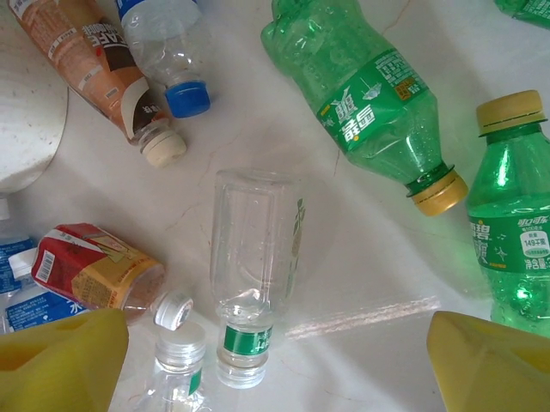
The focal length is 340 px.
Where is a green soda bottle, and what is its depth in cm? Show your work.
Location: (369, 99)
Endpoints: (327, 130), (410, 67)
Size in the image = sqrt((410 - 327)^2 + (130 - 67)^2) = 104 px
Physical size ≈ 5.6 cm
Depth = focal length * physical size / size in the image = 340 * 5.6 / 104 = 18.3 cm
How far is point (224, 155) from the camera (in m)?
0.278
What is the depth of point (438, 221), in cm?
23.5
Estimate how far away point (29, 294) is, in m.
0.293
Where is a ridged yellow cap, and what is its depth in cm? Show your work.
Location: (516, 109)
Endpoints: (506, 96), (513, 126)
Size in the image = sqrt((513 - 506)^2 + (126 - 96)^2) = 31 px
Physical size ≈ 1.7 cm
Depth = focal length * physical size / size in the image = 340 * 1.7 / 31 = 18.6 cm
